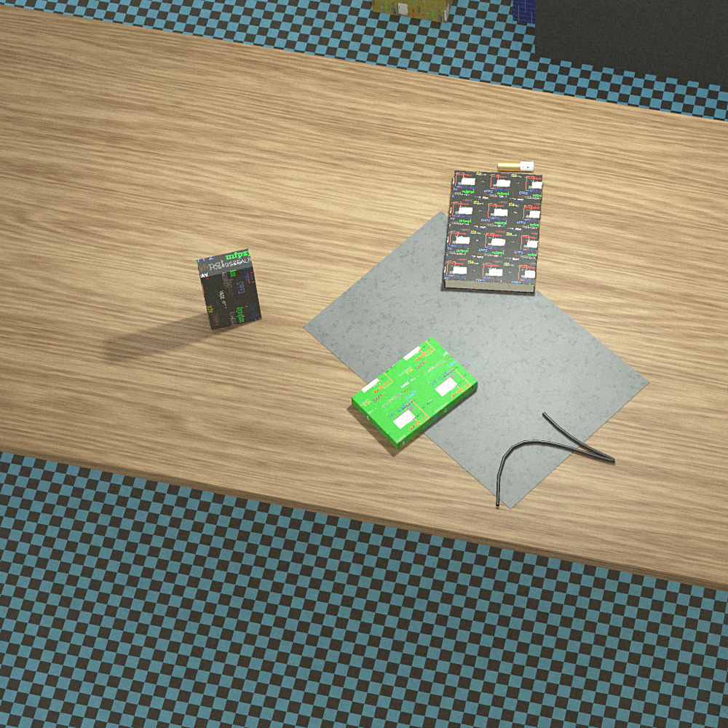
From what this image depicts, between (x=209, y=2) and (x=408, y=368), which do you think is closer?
(x=408, y=368)

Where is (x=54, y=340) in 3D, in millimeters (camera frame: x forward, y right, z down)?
(4309, -556, -43)

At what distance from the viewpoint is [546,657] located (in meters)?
4.862

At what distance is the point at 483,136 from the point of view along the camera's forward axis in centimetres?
448.3

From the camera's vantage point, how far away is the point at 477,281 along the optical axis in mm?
4288

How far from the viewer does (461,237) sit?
433.5cm

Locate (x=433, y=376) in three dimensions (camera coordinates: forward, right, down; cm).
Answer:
(420.4, 12.2, 2.2)

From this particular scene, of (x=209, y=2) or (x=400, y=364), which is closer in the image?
(x=400, y=364)

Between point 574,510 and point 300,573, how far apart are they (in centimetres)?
104.4

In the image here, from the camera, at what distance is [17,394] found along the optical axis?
4257 mm

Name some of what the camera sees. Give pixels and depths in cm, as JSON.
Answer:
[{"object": "battery", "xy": [515, 166], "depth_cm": 442.5}, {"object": "book", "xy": [493, 231], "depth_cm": 433.8}]

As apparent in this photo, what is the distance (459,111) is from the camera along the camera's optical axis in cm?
451.4

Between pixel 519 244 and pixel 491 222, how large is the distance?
7.1cm

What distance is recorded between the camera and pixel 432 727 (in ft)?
15.748

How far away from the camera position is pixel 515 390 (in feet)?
13.799

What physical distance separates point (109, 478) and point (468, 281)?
1.171 metres

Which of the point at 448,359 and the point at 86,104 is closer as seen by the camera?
the point at 448,359

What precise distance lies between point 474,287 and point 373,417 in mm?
325
